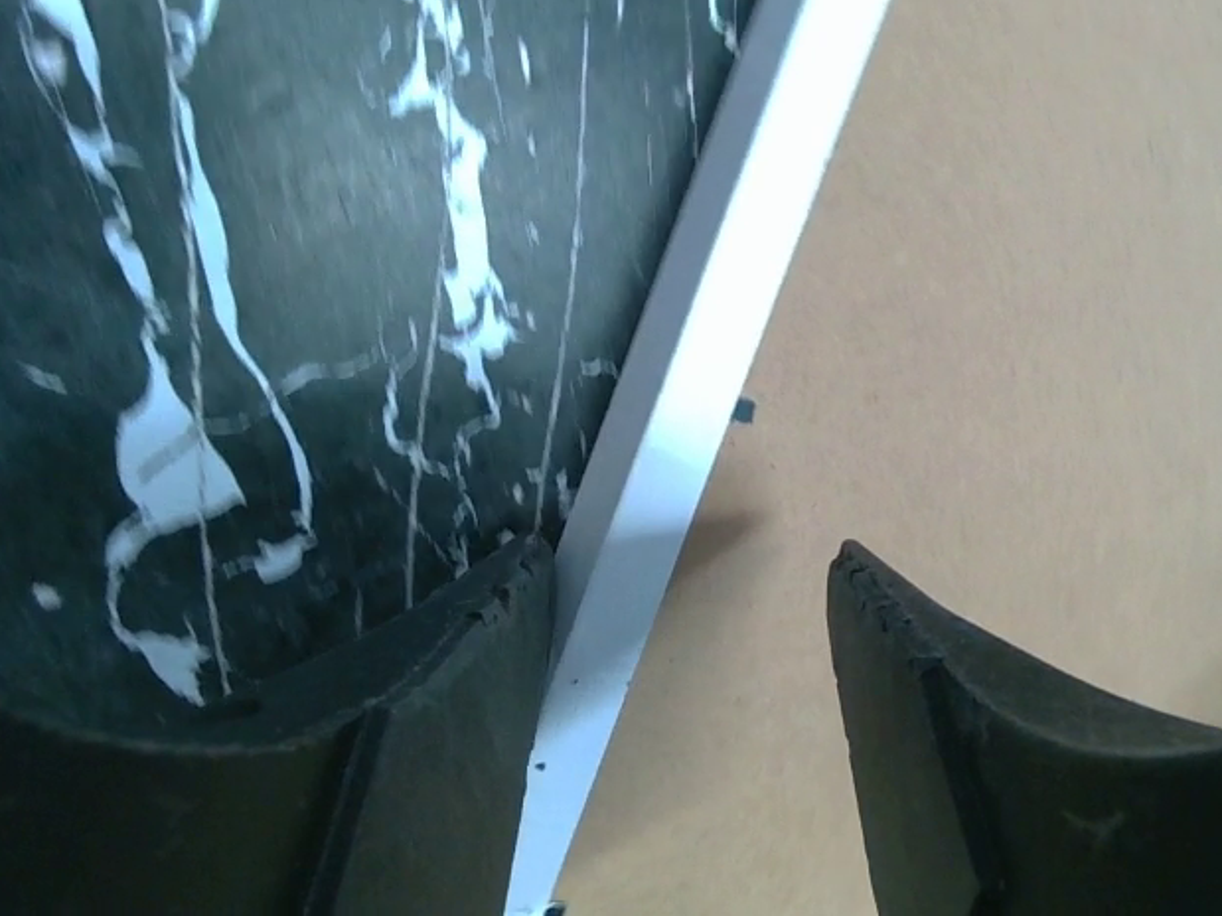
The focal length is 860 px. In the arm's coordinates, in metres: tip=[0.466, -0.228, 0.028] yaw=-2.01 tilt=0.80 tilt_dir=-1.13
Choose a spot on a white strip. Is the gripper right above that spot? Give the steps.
White strip: pixel (818, 12)
Where the gripper would land: (669, 540)
Offset right in the image: about 0.032 m
Offset up in the image: about 0.090 m
Image right, in the arm's axes = (cos(yaw), sin(yaw)) = (cos(-2.01), sin(-2.01)) = (-0.425, -0.905)
Image up, in the arm's axes = (-sin(yaw), cos(yaw)) = (0.905, -0.425)
Move = offset right * image right + offset up * image up = 0.032 * (-0.425, -0.905) + 0.090 * (0.905, -0.425) = (0.068, -0.067) m
Target = tip + move = (0.466, -0.228) + (0.068, -0.067) = (0.534, -0.295) m
Length of the move = sqrt(0.068^2 + (-0.067)^2) = 0.095 m
Lined up (within 0.02 m)? 0.095 >= 0.02, so no
